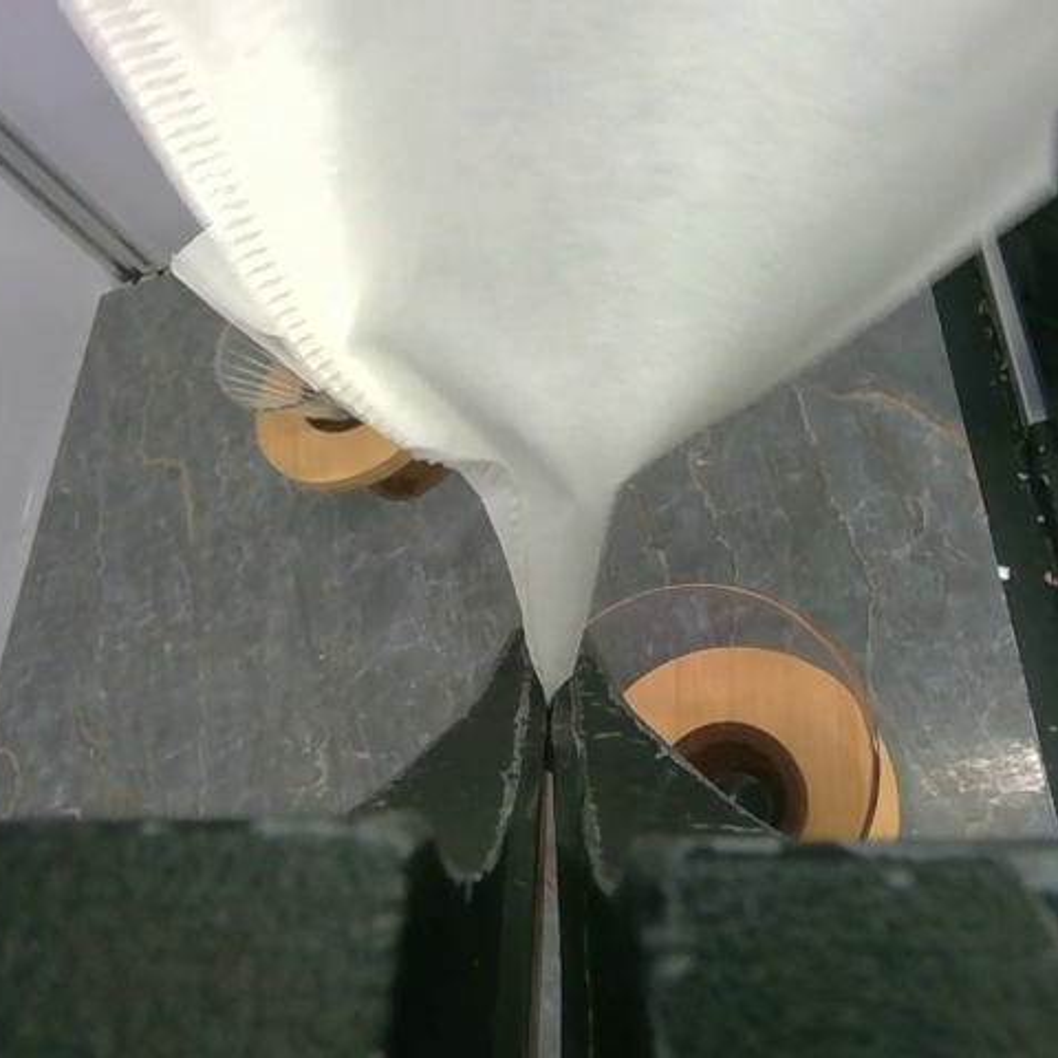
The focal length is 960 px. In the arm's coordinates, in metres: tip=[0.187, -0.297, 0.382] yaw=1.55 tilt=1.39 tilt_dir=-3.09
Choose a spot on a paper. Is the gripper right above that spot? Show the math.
Paper: at (565, 210)
Spot straight below the gripper: (856, 911)
Gap right in the image ~ 0.025 m (as if seen from straight overhead; perspective puts the point's pixel left of the landing spot)
Gap up in the image ~ 0.029 m
Image right, in the arm's axes = (cos(yaw), sin(yaw)) = (cos(1.55), sin(1.55)) = (0.021, 1.000)
Image up, in the arm's axes = (-sin(yaw), cos(yaw)) = (-1.000, 0.021)
Move = gap right * image right + gap up * image up = 0.025 * (0.021, 1.000) + 0.029 * (-1.000, 0.021) = (-0.028, 0.026) m
Target = tip + move = (0.187, -0.297) + (-0.028, 0.026) = (0.159, -0.271) m
Distance to move = sqrt((-0.028)**2 + 0.026**2) = 0.038 m
Lined up (within 0.02 m)? 0.038 >= 0.02, so no
